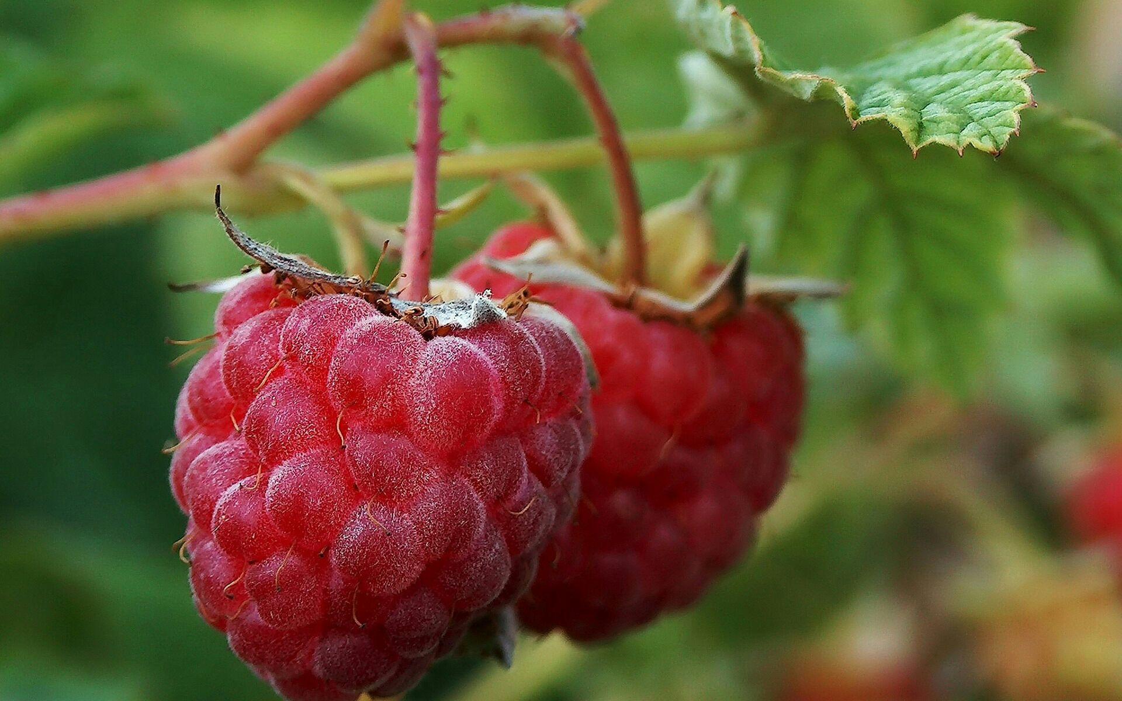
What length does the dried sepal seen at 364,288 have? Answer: 1.3cm.
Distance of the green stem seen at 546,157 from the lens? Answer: 10.0cm.
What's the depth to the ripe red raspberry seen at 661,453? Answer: 9.2cm.
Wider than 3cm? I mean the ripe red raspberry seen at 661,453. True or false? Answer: False.
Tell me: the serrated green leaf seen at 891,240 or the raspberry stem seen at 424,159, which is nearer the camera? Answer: The raspberry stem.
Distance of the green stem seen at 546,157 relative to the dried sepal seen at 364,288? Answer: 2.1cm.
